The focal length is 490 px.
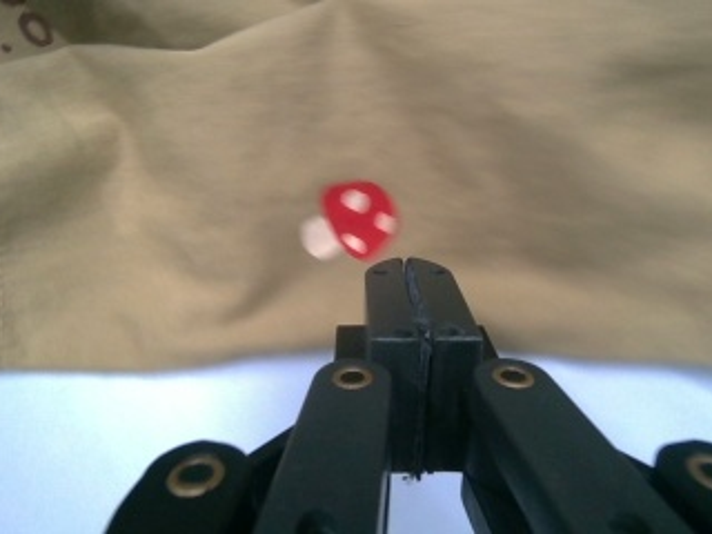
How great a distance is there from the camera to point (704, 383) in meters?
0.133

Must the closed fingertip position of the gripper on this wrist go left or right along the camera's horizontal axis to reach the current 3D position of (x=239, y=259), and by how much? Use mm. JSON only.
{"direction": "left", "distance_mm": 43}

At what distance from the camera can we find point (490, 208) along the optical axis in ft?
0.475

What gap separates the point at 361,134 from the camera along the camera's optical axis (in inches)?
5.88

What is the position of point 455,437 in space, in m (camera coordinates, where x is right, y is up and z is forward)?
(0.016, -0.028, 0.079)

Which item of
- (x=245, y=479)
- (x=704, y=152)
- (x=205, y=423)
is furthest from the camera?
(x=704, y=152)

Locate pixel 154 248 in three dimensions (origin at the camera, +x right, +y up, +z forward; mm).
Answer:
(-55, 5, 134)

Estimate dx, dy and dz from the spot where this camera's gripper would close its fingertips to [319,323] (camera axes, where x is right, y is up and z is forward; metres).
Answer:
(-0.020, -0.009, 0.017)

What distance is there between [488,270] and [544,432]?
0.084m

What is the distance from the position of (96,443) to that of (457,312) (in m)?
0.106

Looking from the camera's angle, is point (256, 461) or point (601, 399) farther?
point (601, 399)

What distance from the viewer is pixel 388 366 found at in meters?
0.078

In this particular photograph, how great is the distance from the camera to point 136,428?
131 millimetres

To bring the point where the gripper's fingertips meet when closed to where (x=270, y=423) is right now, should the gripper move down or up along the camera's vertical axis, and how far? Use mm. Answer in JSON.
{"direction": "down", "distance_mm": 32}

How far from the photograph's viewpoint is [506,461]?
59mm

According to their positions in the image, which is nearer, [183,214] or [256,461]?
[256,461]

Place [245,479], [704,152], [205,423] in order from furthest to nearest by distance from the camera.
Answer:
[704,152], [205,423], [245,479]

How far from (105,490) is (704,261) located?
6.81 inches

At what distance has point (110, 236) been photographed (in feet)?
0.443

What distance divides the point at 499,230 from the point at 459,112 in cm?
4.0

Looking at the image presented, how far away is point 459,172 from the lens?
147 mm

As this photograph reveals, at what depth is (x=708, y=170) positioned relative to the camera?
0.489ft

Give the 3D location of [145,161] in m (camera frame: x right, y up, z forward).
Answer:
(-0.061, 0.031, 0.142)

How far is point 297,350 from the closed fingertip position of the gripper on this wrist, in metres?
0.032

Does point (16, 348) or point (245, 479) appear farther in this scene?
point (16, 348)

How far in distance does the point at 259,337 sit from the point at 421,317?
0.057 metres

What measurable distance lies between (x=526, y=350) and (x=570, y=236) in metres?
0.039
